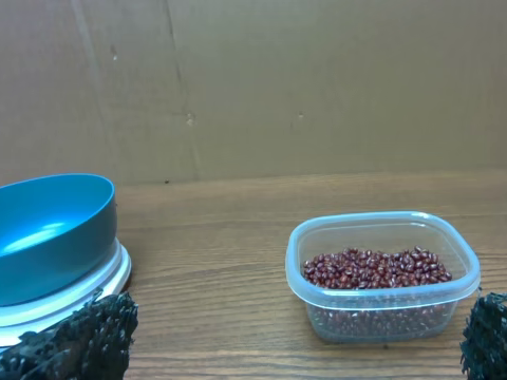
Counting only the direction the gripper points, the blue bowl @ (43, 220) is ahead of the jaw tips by 27 cm.
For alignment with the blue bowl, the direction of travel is left.
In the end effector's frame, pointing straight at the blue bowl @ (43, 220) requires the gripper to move down.
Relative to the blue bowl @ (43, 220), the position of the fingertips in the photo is lower.
